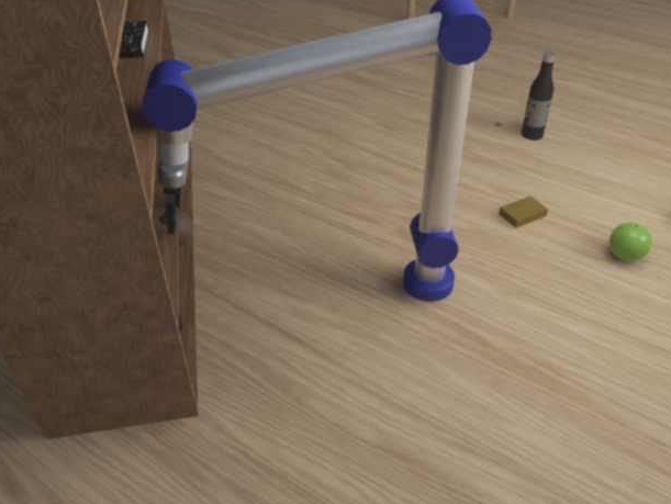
How far from the camera would you say the box at (523, 212) is?
1: 7.8 ft
2: 4.8 ft
2
What's the range from the camera to the bottle at (539, 100)?
1: 5.5 ft
2: 2.5 ft
1
I'd like to know which is nearer the camera: pixel (645, 37) or pixel (629, 181).
1: pixel (629, 181)
2: pixel (645, 37)
1
What's the 3D distance the box at (523, 212) to the bottle at (539, 100)?
1: 1.2 ft
2: 2.0 ft
3: 0.4 ft
4: 0.7 ft
1
What's the distance from my viewpoint to pixel (410, 294)?
1: 2.4 ft
2: 4.2 ft
3: 1.3 ft
2
